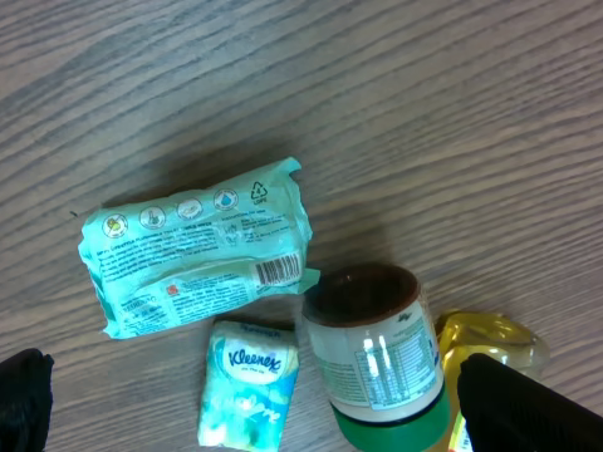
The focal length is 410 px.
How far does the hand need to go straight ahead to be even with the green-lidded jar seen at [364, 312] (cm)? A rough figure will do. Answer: 9
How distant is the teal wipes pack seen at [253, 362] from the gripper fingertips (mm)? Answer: 143
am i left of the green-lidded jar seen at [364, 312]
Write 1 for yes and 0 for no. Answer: 1
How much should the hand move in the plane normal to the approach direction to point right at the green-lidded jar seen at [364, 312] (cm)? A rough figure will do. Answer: right 5 and down 5
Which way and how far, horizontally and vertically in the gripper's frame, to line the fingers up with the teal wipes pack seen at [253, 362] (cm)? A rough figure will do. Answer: left 1 and down 10
